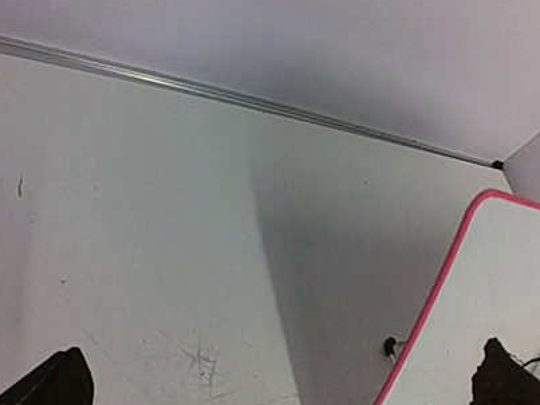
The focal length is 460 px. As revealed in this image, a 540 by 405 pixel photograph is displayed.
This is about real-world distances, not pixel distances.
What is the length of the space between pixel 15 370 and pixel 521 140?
1.040 metres

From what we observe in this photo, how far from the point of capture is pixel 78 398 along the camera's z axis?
0.304ft

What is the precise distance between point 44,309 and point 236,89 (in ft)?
1.394

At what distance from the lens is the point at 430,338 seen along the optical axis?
362 millimetres

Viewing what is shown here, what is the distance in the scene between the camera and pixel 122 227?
1.531 feet

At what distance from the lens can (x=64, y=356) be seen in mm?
91

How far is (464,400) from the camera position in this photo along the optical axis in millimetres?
441

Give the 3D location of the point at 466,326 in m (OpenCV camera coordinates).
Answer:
(0.176, 0.116, 0.379)

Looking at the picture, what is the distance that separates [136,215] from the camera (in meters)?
0.483

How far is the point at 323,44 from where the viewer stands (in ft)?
2.050

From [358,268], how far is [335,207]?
3.75 inches

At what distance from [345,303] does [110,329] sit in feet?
0.932

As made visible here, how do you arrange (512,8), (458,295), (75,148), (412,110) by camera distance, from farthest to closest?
(412,110) → (512,8) → (75,148) → (458,295)

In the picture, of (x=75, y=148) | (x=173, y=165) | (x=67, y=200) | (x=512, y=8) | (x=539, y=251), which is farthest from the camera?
(x=512, y=8)

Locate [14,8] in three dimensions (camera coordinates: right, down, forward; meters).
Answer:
(-0.331, -0.237, 0.483)

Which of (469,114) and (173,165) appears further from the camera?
(469,114)

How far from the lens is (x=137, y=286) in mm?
441

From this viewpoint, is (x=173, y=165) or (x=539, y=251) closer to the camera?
(x=539, y=251)

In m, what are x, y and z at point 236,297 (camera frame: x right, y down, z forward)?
(-0.036, 0.103, 0.490)

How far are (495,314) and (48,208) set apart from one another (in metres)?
0.452

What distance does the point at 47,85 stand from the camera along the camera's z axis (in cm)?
50.6

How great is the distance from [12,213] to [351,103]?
1.796 feet

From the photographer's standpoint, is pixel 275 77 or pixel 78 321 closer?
pixel 78 321
